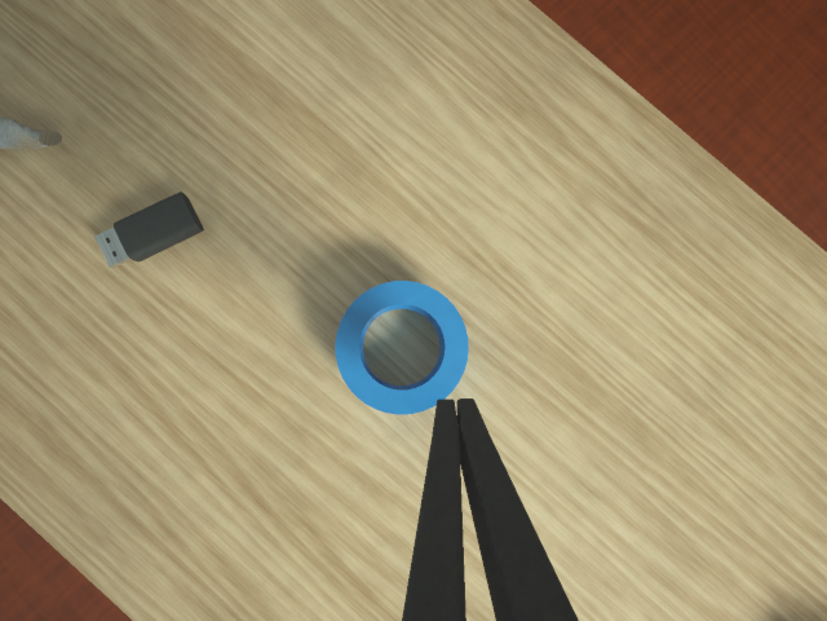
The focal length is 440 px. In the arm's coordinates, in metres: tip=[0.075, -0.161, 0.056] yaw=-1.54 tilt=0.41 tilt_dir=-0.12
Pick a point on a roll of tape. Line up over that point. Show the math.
Roll of tape: pixel (450, 343)
Where the gripper would land: (441, 401)
Gap right in the image: about 0.002 m
Gap up in the image: about 0.024 m
Image right, in the arm's axes = (cos(yaw), sin(yaw)) = (cos(-1.54), sin(-1.54)) = (0.031, -1.000)
Image up, in the arm's axes = (-sin(yaw), cos(yaw)) = (1.000, 0.031)
Move = gap right * image right + gap up * image up = 0.002 * (0.031, -1.000) + 0.024 * (1.000, 0.031) = (0.024, -0.001) m
Goal = tip + move = (0.075, -0.161) + (0.024, -0.001) = (0.099, -0.162) m
Length of the move = sqrt(0.024^2 + (-0.001)^2) = 0.024 m
Already lined up (within 0.02 m)? 0.024 >= 0.02, so no
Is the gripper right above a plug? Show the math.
Plug: pixel (150, 230)
Where the gripper would land: (441, 401)
Gap right in the image: about -0.116 m
Gap up in the image: about 0.070 m
Image right, in the arm's axes = (cos(yaw), sin(yaw)) = (cos(-1.54), sin(-1.54)) = (0.031, -1.000)
Image up, in the arm's axes = (-sin(yaw), cos(yaw)) = (1.000, 0.031)
Move = gap right * image right + gap up * image up = -0.116 * (0.031, -1.000) + 0.070 * (1.000, 0.031) = (0.066, 0.118) m
Goal = tip + move = (0.075, -0.161) + (0.066, 0.118) = (0.141, -0.043) m
Length of the move = sqrt(0.066^2 + 0.118^2) = 0.135 m
Lined up (within 0.02 m)? 0.135 >= 0.02, so no
